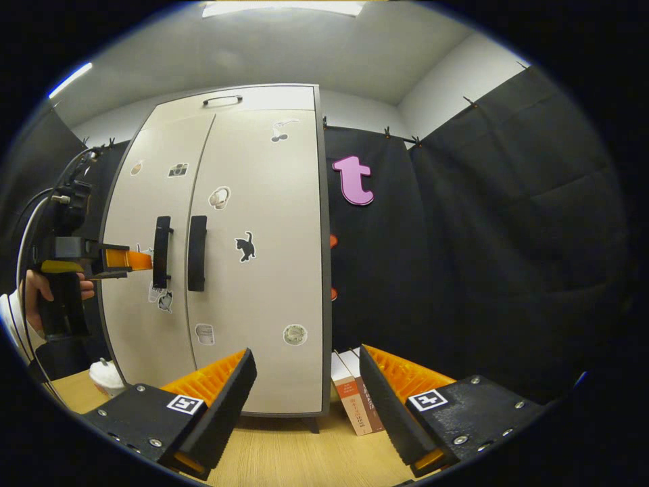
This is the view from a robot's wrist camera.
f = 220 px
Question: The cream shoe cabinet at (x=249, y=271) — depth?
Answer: 14.5 inches

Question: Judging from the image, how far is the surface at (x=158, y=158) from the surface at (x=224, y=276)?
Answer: 14.9 inches

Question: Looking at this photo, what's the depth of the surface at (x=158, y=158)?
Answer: 14.6 inches

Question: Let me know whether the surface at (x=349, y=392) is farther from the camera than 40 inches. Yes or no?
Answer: no

